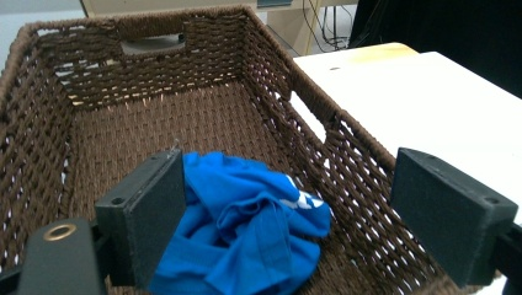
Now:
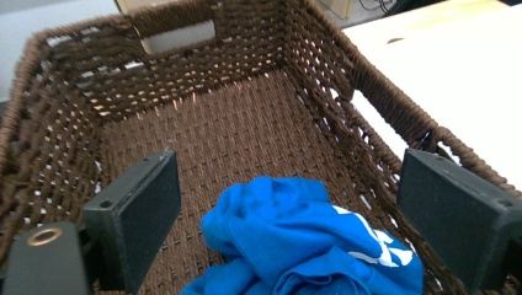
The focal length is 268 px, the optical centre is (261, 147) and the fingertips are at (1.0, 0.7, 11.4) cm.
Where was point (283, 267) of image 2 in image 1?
[225, 202]
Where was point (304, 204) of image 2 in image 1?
[246, 167]
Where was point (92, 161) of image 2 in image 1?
[63, 141]
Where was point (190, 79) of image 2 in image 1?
[160, 81]
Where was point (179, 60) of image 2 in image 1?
[152, 63]
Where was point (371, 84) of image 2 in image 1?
[300, 84]
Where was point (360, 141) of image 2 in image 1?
[294, 130]
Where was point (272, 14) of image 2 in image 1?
[233, 34]
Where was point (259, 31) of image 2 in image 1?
[222, 47]
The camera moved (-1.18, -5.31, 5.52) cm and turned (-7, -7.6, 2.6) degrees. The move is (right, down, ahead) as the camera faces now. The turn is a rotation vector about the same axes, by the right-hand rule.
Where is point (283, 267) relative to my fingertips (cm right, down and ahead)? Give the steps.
Match in image 1: (225, 202)
Lens distortion: small
Corrected for the turn = (225, 202) rotated by (7, 7.6, -2.6) degrees = (263, 169)
Disparity in y = 169 - 267 = -98 px
Pixels from centre = 169 - 147 = 22 px
Depth = (focal length * move down - pixels from centre * move ahead) / disparity = (268 * (-5.31) - 22 * 5.52) / (-98) = (-1423.08 - 121.44) / (-98) = -1544.52 / (-98) = 15.8 cm
Right of the camera = (x - centre x) * depth / focal length = (283 - 261) * 15.8 / 268 = 1.3 cm
Down from the camera = (y - centre y) * depth / focal length = (267 - 147) * 15.8 / 268 = 7.1 cm
From the fingertips = (right, down, depth) - fingertips = (1.3, 7.1, 15.8) - (1.0, 0.7, 11.4) = (0.3, 6.4, 4.4) cm
Between the fingers? no
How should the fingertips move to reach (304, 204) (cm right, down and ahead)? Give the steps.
Match in image 1: (246, 167)
Lens distortion: small
Corrected for the turn = (246, 167) rotated by (7, 7.6, -2.6) degrees = (282, 134)
Disparity in y = 134 - 204 = -70 px
Pixels from centre = 134 - 147 = -13 px
Depth = (focal length * move down - pixels from centre * move ahead) / disparity = (268 * (-5.31) - (-13) * 5.52) / (-70) = (-1423.08 - (-71.76)) / (-70) = -1351.32 / (-70) = 19.3 cm
Right of the camera = (x - centre x) * depth / focal length = (304 - 261) * 19.3 / 268 = 3.1 cm
Down from the camera = (y - centre y) * depth / focal length = (204 - 147) * 19.3 / 268 = 4.1 cm
From the fingertips = (right, down, depth) - fingertips = (3.1, 4.1, 19.3) - (1.0, 0.7, 11.4) = (2.1, 3.4, 7.9) cm
Between the fingers? no
